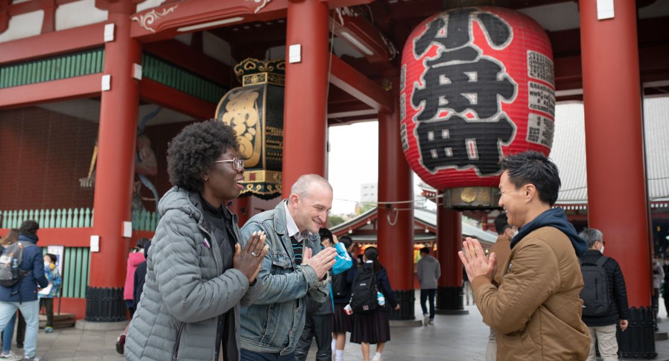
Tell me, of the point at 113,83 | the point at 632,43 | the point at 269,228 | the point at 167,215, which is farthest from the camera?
the point at 113,83

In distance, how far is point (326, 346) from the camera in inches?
218

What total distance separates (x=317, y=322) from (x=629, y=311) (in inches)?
130

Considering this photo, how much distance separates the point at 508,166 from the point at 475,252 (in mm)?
400

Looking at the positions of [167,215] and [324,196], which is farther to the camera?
[324,196]

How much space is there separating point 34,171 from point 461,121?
996 centimetres

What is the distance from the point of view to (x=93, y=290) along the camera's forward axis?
31.1 feet

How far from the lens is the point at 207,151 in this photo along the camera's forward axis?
7.48ft

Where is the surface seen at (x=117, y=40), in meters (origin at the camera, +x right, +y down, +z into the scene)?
(-3.66, -2.36, 9.86)

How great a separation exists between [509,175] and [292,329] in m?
1.24

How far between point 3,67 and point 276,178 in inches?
251

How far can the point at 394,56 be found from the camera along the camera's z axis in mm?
11242

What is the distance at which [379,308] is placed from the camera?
6727mm

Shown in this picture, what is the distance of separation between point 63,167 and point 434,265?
831 centimetres

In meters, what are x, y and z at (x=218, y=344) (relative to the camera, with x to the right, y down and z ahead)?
(-0.46, 0.65, 2.30)

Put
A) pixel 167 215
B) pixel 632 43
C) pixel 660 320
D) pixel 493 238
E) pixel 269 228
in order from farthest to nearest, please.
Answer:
pixel 493 238
pixel 660 320
pixel 632 43
pixel 269 228
pixel 167 215

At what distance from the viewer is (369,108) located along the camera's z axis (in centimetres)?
1297

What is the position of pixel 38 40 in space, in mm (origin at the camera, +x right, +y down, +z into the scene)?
(-5459, -2587, 10750)

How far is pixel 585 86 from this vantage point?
651cm

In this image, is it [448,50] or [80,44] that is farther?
[80,44]

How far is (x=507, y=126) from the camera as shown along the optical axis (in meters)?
6.50

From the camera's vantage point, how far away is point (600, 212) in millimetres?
6180

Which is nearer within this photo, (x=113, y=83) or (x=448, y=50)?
(x=448, y=50)
